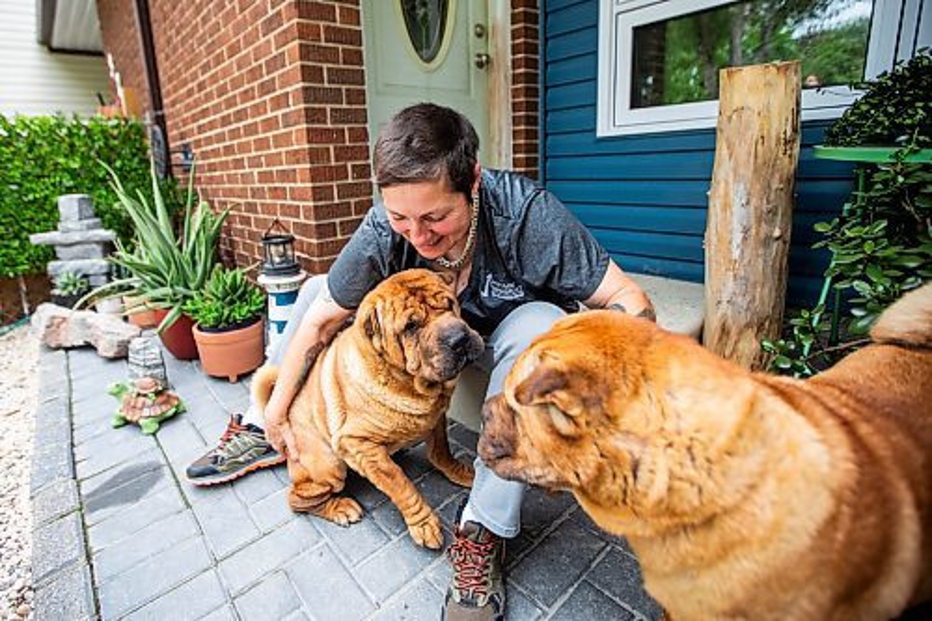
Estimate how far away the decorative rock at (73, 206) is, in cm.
498.0
